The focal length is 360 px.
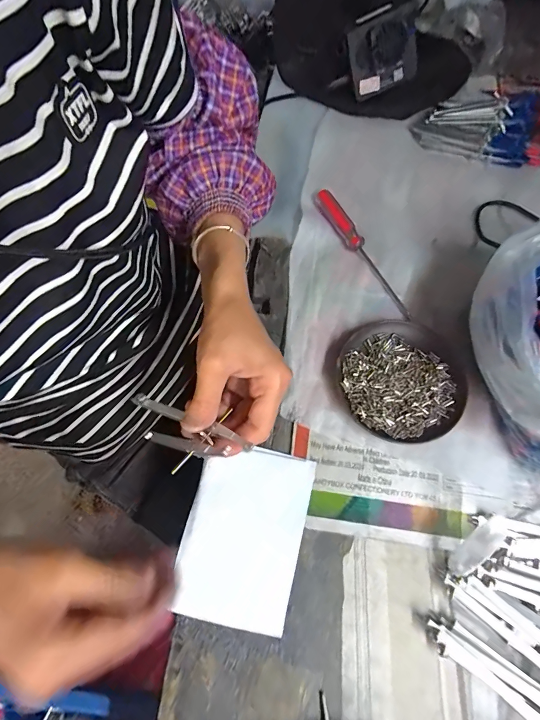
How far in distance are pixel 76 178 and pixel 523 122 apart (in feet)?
1.772

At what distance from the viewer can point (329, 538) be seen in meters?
0.301

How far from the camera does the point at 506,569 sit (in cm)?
28.2

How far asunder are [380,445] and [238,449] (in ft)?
0.482

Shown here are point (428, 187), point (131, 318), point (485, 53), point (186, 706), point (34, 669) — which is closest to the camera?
point (34, 669)

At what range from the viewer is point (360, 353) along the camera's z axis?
0.350m

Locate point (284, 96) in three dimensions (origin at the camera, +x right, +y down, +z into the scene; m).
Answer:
(0.020, -0.363, 0.499)

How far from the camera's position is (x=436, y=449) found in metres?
0.324

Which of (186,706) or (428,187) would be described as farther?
(428,187)

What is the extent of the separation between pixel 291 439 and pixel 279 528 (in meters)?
0.075

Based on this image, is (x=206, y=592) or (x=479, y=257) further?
(x=479, y=257)

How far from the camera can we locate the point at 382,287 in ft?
1.281

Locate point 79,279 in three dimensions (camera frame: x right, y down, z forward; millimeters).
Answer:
(-133, -56, 252)

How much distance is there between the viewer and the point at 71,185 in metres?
0.213

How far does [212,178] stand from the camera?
313mm

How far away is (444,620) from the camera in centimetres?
27.5

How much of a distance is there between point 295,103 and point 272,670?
61.6 cm

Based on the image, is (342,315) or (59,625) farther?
(342,315)

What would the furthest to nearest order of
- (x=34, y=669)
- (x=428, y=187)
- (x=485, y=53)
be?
(x=485, y=53), (x=428, y=187), (x=34, y=669)

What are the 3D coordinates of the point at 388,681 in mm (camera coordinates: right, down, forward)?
(86, 235, 263)

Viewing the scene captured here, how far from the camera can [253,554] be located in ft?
0.967

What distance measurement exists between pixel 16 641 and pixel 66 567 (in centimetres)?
3.8

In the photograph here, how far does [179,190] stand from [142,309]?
0.117 m
